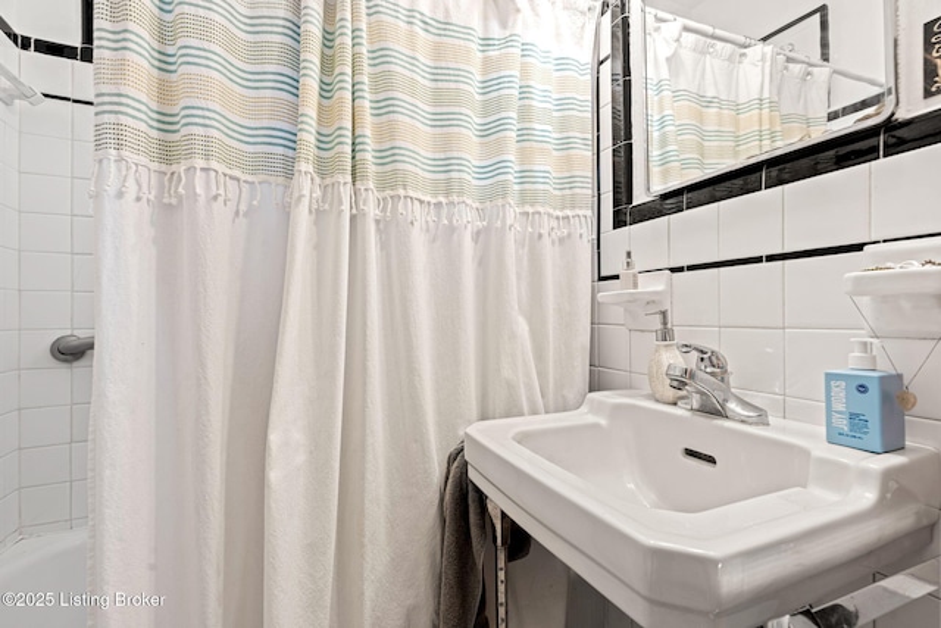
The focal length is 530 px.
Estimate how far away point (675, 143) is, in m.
0.939
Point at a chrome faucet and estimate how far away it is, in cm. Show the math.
Location: (712, 387)
Opposite edges: (677, 347), (768, 424)
Apparent size = √((768 - 677)² + (424 - 347)²) = 119 px
Real size ≈ 17.2 cm
Distance = focal length · real size / apparent size = 530 · 17.2 / 119 = 76.6 cm
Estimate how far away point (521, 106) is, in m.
1.051
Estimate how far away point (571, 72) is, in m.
1.081
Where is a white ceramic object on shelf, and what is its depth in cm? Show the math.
Location: (641, 299)
Opposite edges: (624, 311), (671, 283)
Apparent size = √((671 - 624)² + (311 - 283)²) = 55 px
Real size ≈ 9.9 cm
Distance = focal length · real size / apparent size = 530 · 9.9 / 55 = 95.4 cm
